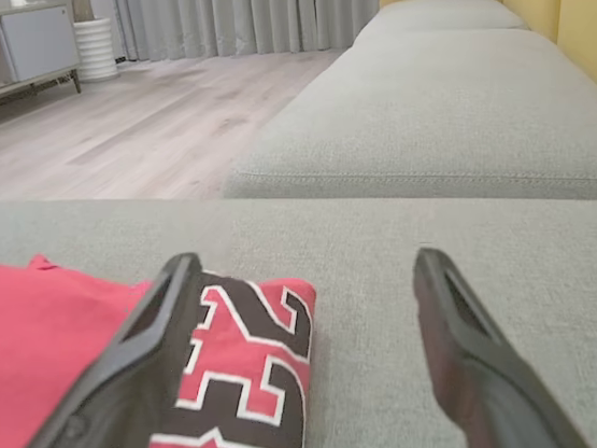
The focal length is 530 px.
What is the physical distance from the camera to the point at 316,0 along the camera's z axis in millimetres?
3572

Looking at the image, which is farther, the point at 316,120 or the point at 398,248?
the point at 316,120

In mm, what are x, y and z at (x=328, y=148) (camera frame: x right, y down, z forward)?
(38, -96, 672)

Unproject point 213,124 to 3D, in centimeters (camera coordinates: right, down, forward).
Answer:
(-34.5, -40.5, 215.7)

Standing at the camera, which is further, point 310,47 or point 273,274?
point 310,47

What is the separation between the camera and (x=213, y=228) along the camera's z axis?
421 mm

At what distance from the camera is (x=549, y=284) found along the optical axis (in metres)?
0.307

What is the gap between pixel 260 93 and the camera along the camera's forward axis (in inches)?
102.77

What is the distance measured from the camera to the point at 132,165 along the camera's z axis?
70.26 inches

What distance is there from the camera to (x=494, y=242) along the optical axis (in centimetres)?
35.9

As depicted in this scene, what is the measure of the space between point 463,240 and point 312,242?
10.5 cm

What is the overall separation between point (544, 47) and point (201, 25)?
314.6cm

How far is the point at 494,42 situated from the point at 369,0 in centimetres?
254.1

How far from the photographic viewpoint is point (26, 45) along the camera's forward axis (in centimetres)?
266.9

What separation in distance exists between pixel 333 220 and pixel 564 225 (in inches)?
6.66

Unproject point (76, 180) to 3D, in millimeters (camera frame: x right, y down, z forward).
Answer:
(-717, -141, 1716)

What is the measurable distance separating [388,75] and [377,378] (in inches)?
30.24

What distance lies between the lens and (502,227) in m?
0.384

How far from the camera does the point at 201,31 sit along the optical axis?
3.853 meters

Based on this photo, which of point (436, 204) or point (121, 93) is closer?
point (436, 204)

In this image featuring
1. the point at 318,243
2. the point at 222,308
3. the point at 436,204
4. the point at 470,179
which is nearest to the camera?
the point at 222,308

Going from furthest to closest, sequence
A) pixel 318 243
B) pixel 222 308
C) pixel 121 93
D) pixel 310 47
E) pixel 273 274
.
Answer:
pixel 310 47, pixel 121 93, pixel 318 243, pixel 273 274, pixel 222 308

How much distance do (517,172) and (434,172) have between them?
0.090 m
